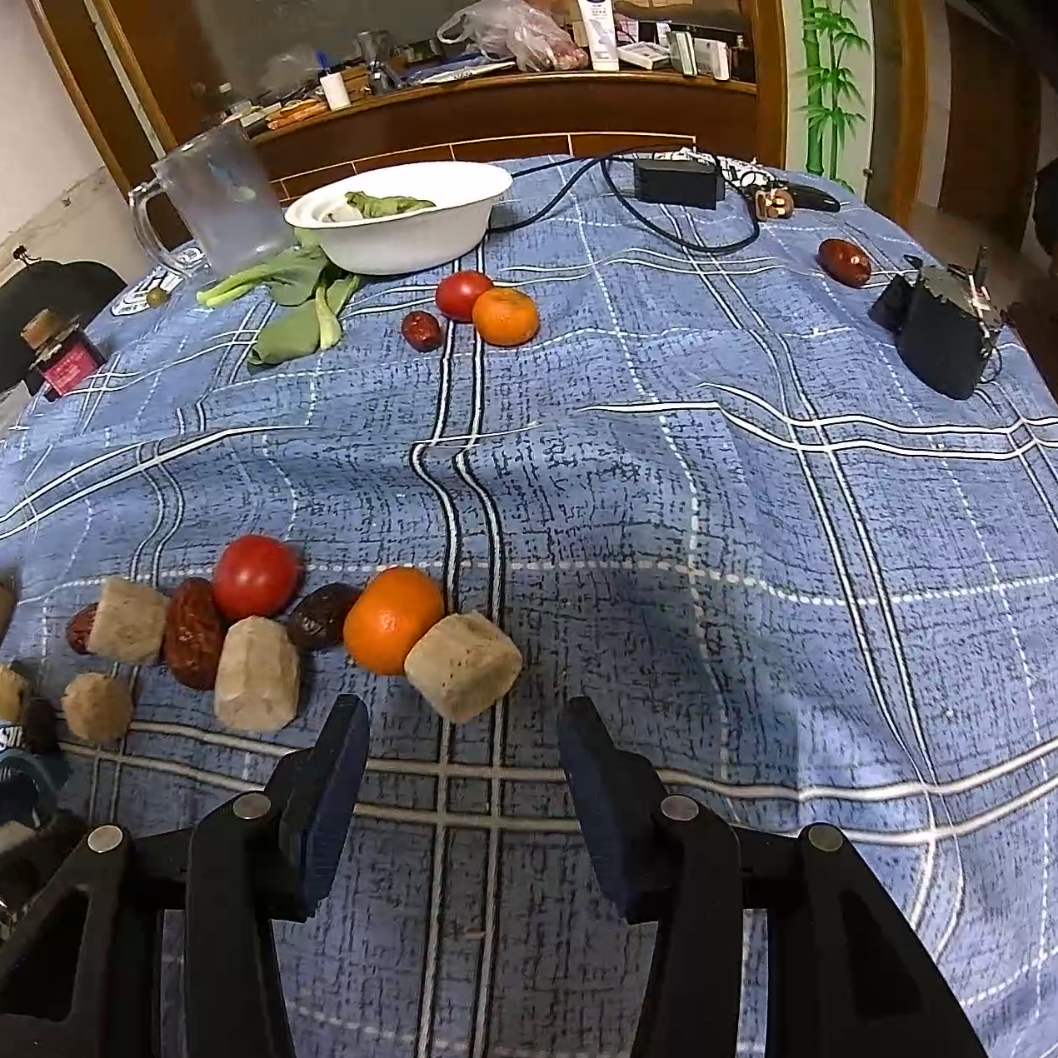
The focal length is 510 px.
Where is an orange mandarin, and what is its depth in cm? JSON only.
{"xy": [394, 619], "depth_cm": 14.3}
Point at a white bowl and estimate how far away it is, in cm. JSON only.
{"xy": [469, 180], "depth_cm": 28.5}
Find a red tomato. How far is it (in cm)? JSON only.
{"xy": [254, 577], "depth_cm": 16.8}
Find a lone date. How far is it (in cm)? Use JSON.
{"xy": [844, 261], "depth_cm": 21.1}
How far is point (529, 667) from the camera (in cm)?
15.0
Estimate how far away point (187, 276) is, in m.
0.429
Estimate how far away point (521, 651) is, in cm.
15.3
